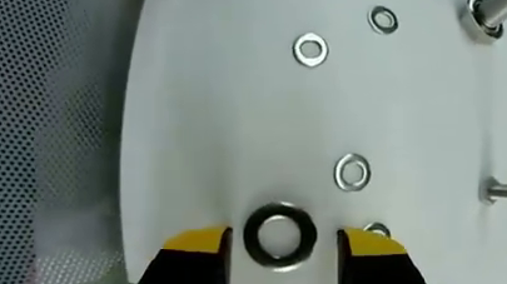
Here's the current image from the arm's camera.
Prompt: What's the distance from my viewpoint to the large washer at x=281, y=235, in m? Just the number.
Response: 0.123

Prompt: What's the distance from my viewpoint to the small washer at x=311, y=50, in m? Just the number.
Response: 0.140

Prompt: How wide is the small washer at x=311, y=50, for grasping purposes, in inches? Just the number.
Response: 0.8

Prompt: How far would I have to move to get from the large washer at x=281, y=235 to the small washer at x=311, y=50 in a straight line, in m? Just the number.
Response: 0.098

